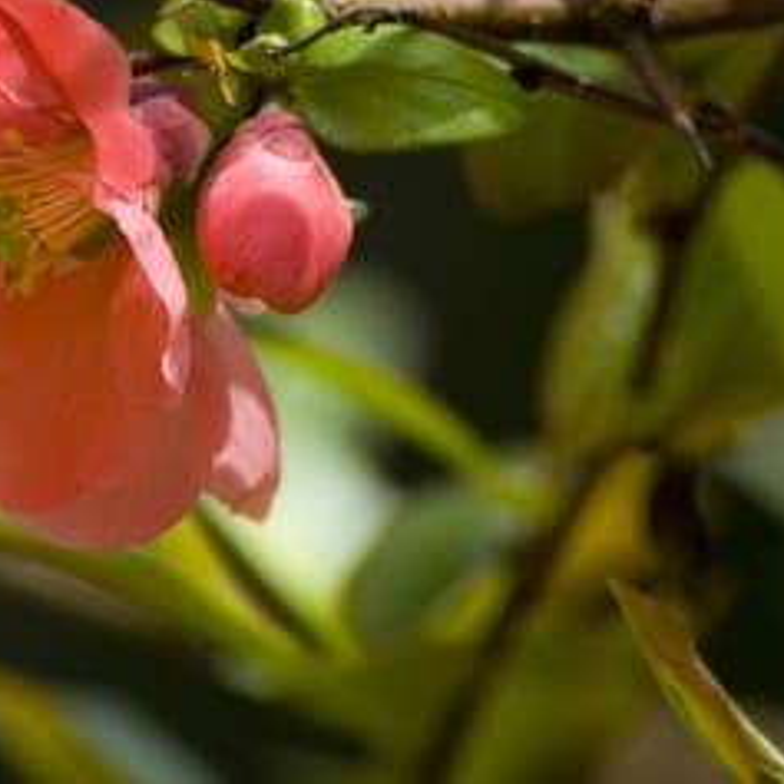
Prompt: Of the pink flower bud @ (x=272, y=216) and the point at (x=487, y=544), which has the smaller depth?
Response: Looks like the pink flower bud @ (x=272, y=216).

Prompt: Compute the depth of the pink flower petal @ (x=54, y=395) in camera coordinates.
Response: Around 0.305 m.

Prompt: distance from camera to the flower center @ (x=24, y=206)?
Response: Looks like 0.308 m.

